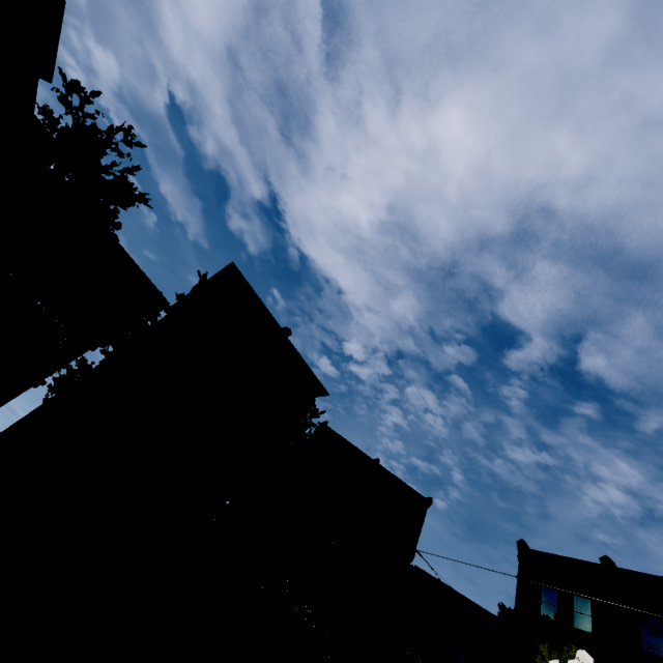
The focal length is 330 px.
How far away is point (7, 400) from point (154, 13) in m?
103

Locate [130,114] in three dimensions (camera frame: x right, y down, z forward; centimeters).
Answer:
(-4787, -5156, 7875)

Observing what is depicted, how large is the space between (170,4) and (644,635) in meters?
123

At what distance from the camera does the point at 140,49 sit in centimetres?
7706

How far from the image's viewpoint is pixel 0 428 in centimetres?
6359

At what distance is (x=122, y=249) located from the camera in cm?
1675

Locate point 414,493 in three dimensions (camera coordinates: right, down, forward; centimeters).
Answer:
(645, 1253, 2562)

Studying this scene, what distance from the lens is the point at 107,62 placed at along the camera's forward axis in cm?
7462

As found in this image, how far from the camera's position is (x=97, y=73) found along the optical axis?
243 ft

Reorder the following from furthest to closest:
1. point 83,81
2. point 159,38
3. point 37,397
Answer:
point 159,38
point 83,81
point 37,397

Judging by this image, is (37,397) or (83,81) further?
(83,81)

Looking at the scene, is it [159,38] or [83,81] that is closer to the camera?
[83,81]

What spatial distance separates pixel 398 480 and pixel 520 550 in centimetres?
1005

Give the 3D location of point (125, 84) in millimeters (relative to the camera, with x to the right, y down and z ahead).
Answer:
(-47842, -57482, 77125)

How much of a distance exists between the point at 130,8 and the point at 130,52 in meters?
8.36

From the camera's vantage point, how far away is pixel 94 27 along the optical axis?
72.1 meters

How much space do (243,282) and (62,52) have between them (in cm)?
8981

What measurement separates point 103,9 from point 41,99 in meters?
24.1

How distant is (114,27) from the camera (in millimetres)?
73812

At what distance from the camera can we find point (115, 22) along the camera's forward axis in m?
73.6

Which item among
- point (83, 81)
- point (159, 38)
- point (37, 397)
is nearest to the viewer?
point (37, 397)

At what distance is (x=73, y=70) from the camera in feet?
235
